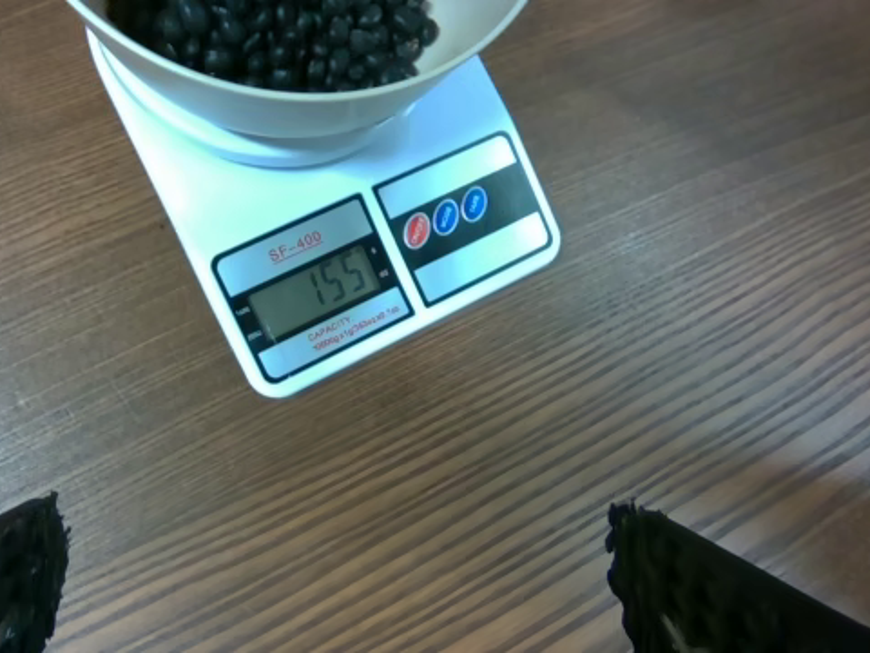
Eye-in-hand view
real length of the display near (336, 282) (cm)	5.1
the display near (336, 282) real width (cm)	2.1
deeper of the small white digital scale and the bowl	small white digital scale
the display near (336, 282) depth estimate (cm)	24.1
